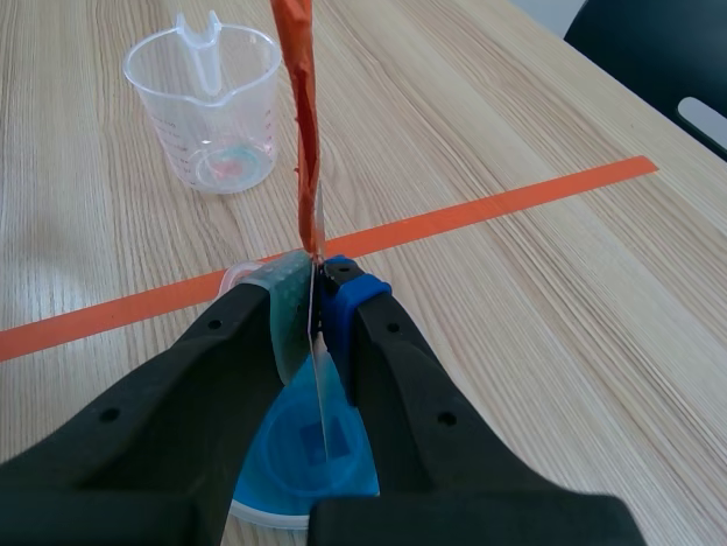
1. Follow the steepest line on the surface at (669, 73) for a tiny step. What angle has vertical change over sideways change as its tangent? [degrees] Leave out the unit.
78
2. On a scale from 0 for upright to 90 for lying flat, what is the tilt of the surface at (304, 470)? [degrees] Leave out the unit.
86
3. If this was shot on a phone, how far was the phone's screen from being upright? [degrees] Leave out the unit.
54
